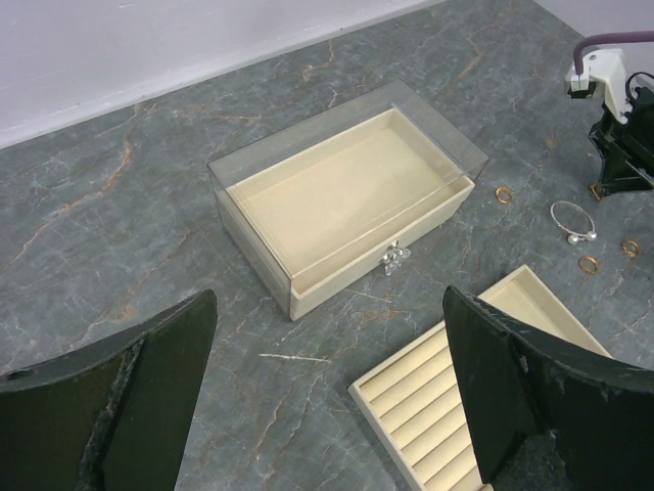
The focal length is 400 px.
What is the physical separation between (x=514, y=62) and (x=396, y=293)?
1.542ft

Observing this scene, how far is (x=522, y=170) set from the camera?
1.737ft

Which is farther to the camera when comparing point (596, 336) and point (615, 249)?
point (615, 249)

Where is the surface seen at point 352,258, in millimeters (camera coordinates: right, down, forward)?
(18, 11, 372)

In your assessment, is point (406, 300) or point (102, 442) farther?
point (406, 300)

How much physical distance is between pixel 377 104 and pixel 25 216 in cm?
39.8

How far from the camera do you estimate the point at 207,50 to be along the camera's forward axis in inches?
21.71

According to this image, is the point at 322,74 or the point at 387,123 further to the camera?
the point at 322,74

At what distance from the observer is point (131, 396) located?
0.087 m

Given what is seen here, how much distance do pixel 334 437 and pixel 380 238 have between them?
183mm

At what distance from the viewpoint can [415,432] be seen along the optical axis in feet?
1.135

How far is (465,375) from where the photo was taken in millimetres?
126

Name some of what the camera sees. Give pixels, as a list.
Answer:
- bracelet (555, 215)

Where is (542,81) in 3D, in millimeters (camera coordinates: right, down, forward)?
(331, -262, 628)

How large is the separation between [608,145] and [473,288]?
0.219 meters

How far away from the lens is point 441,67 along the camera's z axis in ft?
2.033

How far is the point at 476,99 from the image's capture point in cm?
59.0

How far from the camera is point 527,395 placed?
0.282 feet
